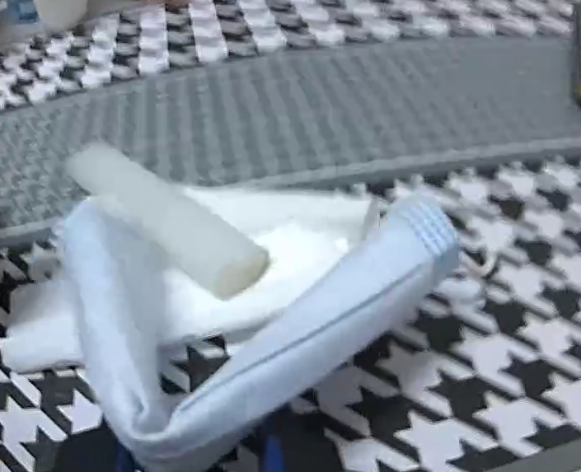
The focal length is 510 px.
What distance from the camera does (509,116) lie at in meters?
0.23

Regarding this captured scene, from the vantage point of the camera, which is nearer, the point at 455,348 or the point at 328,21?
the point at 455,348

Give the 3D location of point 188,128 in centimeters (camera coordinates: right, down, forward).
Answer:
(-4.6, -5.0, 22.9)

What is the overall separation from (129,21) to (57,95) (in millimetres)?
101

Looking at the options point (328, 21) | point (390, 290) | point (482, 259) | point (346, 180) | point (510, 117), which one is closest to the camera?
point (390, 290)

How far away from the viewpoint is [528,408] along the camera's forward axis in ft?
0.43

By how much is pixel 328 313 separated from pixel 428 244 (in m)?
0.03

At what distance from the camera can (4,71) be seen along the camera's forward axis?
306mm

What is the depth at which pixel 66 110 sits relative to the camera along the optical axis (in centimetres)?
25.3

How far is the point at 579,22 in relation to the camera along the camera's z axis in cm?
28.2

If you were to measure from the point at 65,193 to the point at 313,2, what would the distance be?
0.736 feet

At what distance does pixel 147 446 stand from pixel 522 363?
0.371ft

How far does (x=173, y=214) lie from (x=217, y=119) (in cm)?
7.8

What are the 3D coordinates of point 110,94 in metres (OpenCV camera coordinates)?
(-0.097, -0.080, 0.260)

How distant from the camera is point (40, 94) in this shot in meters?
0.27

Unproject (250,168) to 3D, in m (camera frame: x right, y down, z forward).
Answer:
(-0.016, -0.028, 0.206)

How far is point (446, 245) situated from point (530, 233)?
85mm

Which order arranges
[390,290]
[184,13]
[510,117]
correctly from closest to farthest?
[390,290] < [510,117] < [184,13]

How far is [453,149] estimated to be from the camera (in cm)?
20.9

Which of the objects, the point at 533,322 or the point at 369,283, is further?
the point at 533,322

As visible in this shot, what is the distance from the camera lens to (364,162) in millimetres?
205

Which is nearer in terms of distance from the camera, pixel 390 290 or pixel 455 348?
pixel 390 290

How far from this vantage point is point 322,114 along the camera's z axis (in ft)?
0.76
